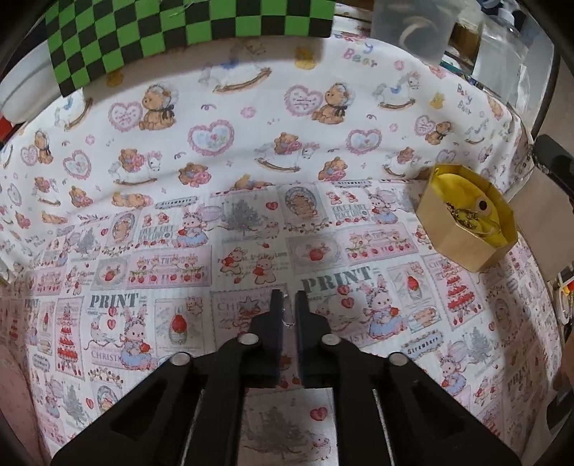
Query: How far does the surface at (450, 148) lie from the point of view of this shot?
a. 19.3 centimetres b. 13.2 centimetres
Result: a
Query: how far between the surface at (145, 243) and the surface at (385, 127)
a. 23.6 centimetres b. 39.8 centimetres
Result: a
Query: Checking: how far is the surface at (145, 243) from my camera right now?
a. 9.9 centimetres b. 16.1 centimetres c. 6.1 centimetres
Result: b
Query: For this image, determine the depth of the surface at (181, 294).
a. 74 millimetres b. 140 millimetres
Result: b
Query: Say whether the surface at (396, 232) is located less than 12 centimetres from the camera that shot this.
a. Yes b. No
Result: b
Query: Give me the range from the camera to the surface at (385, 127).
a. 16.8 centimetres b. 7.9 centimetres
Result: a
